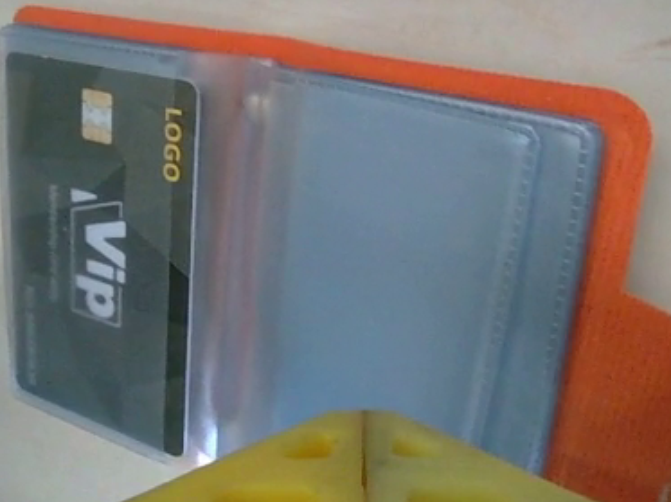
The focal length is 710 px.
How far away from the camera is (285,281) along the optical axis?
0.14 m

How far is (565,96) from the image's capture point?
11.4cm

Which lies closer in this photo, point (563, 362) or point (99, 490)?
point (563, 362)

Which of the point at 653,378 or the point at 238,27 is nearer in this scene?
the point at 653,378

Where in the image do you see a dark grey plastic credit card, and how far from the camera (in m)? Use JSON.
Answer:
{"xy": [105, 249], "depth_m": 0.159}

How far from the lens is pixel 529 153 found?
114 millimetres

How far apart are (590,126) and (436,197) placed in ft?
0.09

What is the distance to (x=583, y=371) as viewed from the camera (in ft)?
0.40

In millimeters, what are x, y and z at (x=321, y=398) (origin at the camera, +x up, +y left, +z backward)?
(-30, 3, -146)

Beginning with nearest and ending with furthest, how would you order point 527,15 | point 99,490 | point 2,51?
point 527,15
point 2,51
point 99,490

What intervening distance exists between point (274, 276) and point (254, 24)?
0.167 feet

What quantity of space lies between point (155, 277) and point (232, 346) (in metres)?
0.02

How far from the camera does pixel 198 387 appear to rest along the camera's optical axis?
0.16 metres

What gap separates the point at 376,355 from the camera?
137 millimetres

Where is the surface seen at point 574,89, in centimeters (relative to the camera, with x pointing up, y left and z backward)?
(2.7, -3.9, -11.3)

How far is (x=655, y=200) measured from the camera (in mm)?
114

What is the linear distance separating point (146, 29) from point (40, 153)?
0.04m

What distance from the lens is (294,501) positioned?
74 millimetres
